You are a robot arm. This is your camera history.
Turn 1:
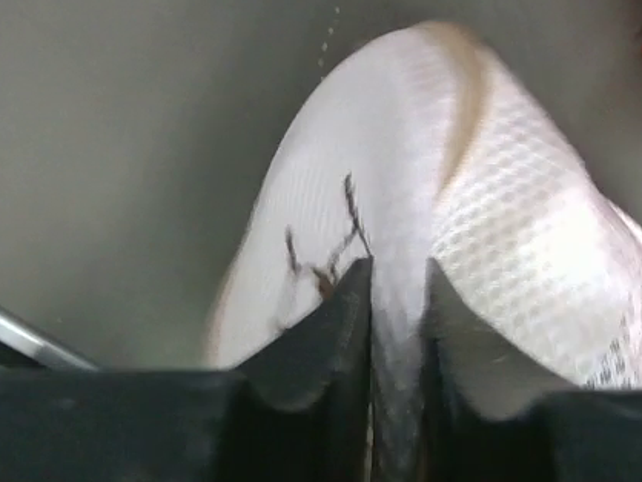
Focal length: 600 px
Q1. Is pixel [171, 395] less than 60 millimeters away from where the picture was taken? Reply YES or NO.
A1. YES

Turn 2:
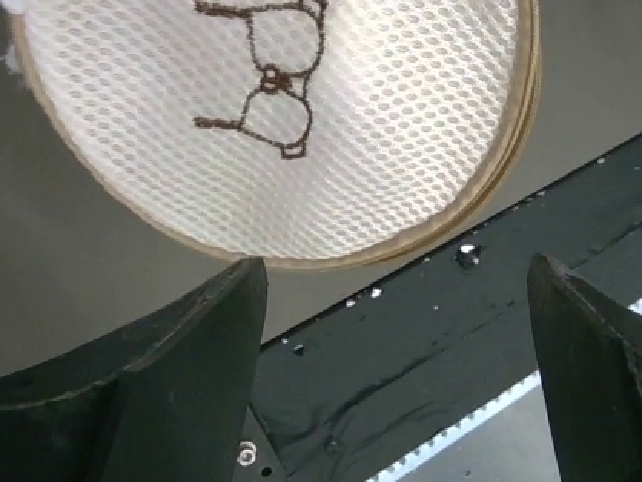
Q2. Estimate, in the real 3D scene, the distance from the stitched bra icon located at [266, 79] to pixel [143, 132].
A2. 46 millimeters

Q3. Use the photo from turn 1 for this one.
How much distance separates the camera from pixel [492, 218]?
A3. 143 millimeters

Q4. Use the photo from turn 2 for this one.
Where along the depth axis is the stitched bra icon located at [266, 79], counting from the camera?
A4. 183 millimeters

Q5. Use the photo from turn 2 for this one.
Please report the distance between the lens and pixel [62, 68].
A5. 186 millimeters

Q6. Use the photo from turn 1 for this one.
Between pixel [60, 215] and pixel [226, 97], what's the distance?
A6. 79 millimeters

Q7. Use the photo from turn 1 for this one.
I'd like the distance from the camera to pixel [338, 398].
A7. 70 millimeters

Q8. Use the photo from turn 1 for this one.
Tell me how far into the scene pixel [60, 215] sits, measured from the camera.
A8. 242 millimeters

